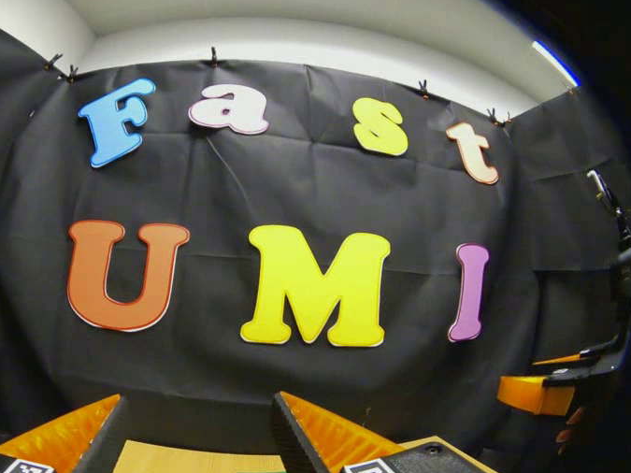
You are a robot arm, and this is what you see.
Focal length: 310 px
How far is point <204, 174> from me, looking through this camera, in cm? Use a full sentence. The distance between the lens and point <204, 174> is 74.2 cm.
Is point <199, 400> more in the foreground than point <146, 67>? Yes
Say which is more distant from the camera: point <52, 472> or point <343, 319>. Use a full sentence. Between point <52, 472> and point <343, 319>, the greater distance from the camera belongs to point <343, 319>.
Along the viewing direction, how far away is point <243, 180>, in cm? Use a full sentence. From where the picture was taken, point <243, 180> is about 75.2 cm away.
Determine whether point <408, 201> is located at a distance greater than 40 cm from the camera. Yes
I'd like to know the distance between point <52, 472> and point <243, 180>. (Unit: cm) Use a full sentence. From point <52, 472> to point <243, 180> it is 76.9 cm.
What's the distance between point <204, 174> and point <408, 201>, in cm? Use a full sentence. Measured in 3D, the distance from point <204, 174> to point <408, 201> is 58.1 cm.
